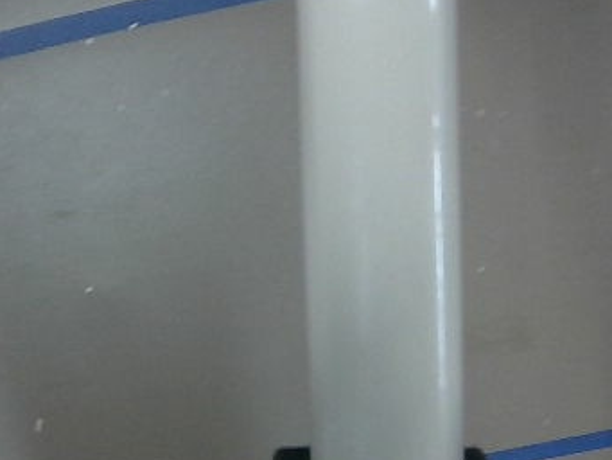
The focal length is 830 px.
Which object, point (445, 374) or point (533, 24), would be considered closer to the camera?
point (445, 374)

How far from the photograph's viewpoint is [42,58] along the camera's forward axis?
0.326 metres

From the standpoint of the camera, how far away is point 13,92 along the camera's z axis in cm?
33.1

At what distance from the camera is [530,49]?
32.8 centimetres

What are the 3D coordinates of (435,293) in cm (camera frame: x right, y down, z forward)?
(1.9, 0.9, 12.1)

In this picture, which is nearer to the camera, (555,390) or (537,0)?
(537,0)

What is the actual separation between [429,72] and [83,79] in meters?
0.241

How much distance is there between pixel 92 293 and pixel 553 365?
20.9 centimetres

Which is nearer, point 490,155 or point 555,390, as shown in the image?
point 490,155

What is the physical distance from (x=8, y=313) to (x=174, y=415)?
0.088m

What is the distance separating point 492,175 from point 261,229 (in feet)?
0.328

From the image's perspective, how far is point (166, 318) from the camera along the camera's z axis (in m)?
0.369

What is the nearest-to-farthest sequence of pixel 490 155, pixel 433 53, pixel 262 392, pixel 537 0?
pixel 433 53 < pixel 537 0 < pixel 490 155 < pixel 262 392

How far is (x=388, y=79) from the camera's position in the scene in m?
0.115

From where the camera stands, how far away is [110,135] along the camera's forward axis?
0.338 m

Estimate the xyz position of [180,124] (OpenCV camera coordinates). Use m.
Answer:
(-0.051, -0.043, 0.337)

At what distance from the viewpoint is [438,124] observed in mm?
118

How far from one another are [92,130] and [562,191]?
197mm

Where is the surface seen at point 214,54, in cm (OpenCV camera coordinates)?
(-3.6, -6.9, 32.7)

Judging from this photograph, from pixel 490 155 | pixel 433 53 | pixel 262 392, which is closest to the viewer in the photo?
pixel 433 53

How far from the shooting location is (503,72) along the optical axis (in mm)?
331

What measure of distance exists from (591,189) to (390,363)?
25.6 centimetres

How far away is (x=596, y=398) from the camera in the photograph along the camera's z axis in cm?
38.8
